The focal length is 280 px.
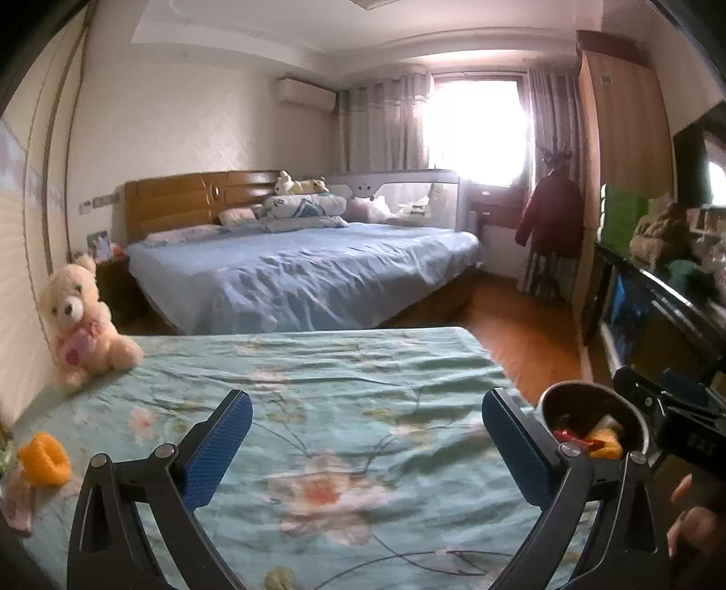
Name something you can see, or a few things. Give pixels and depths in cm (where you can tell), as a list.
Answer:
- floral bedspread [345,409]: 31.9 cm
- bear [82,322]

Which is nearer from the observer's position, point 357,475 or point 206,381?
point 357,475

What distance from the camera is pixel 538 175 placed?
1858mm

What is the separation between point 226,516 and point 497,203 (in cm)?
281.3

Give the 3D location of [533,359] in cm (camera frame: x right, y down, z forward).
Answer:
(87.3, 25.1, 127.9)

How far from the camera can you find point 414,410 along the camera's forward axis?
31.5 cm

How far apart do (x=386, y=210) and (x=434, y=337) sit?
2119mm

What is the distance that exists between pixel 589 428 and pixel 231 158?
3.04 meters

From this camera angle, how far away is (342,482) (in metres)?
0.22

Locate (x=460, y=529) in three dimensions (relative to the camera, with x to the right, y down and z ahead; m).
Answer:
(0.076, 0.179, 0.168)

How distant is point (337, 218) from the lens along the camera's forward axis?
1939 mm

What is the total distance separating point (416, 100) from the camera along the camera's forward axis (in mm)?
2279

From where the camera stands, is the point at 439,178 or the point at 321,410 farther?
the point at 439,178

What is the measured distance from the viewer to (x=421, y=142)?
2447mm

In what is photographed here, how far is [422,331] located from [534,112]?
2561mm

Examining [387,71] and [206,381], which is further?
[387,71]

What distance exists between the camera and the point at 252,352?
42.8 cm

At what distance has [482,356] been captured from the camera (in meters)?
0.41
